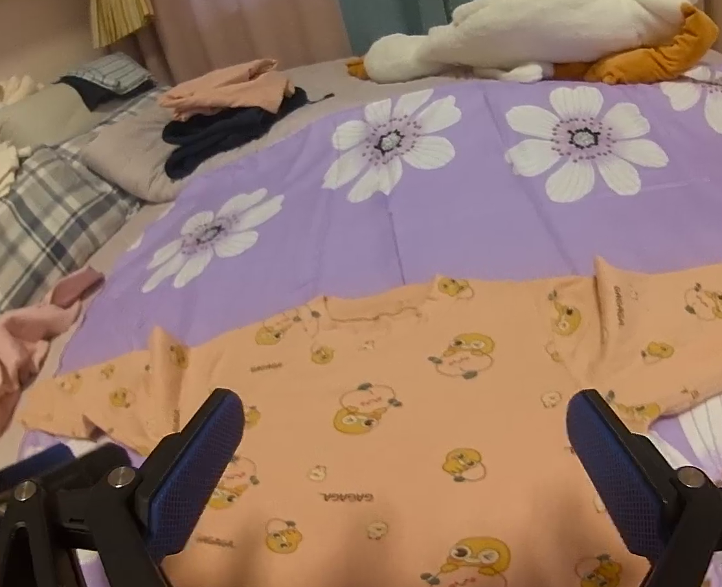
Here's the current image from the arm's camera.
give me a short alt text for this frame A peach long-sleeved top with a cartoon duck print lies spread out on a purple floral bedspread in front of a robot gripper.
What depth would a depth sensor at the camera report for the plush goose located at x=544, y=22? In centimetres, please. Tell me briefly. Around 49.2 cm.
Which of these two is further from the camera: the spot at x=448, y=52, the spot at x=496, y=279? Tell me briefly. The spot at x=448, y=52 lies farther out.
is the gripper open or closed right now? The gripper is open, with its two fingers spread wide apart.
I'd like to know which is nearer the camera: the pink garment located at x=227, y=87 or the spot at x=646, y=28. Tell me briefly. The spot at x=646, y=28, by the look of it.
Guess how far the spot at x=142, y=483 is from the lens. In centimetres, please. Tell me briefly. That's 7.0 cm.
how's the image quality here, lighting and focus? The indoor lighting is soft and a bit dim, and the image is slightly soft but clear enough to make out the main items.
